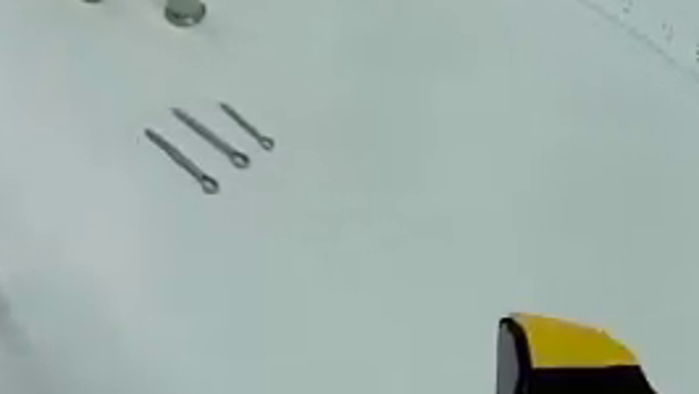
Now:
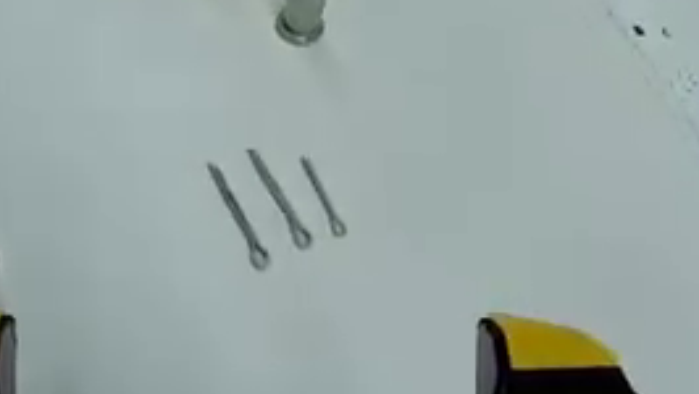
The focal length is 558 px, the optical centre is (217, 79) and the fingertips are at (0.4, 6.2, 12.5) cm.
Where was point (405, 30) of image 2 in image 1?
out of view
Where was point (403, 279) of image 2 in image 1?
[336, 169]
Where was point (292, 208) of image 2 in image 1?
[224, 141]
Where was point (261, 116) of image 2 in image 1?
[174, 83]
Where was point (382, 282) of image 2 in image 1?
[321, 184]
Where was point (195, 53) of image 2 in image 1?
[106, 55]
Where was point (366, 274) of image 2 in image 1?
[305, 179]
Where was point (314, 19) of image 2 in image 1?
[194, 2]
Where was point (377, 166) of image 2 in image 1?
[283, 93]
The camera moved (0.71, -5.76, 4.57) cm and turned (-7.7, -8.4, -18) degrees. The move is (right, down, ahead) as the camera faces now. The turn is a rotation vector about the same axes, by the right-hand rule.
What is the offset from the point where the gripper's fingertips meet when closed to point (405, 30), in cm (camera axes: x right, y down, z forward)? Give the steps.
Same point in image 1: out of view, so can't triangulate
Depth ≈ 30.3 cm
Right of the camera ≈ 10.7 cm
Down from the camera ≈ -2.8 cm
Offset = (right, down, depth) − fingertips = (10.7, -2.8, 30.3) − (0.4, 6.2, 12.5) = (10.3, -9.0, 17.8) cm
Would the fingertips close on that exact spot? no
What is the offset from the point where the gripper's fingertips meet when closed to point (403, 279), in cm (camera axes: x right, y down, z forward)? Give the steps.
Same point in image 1: (336, 169)
Lens distortion: too large to triangulate
Depth ≈ 22.3 cm
Right of the camera ≈ 8.1 cm
Down from the camera ≈ 8.7 cm
Offset = (right, down, depth) − fingertips = (8.1, 8.7, 22.3) − (0.4, 6.2, 12.5) = (7.7, 2.5, 9.8) cm
Would the fingertips close on that exact spot? no
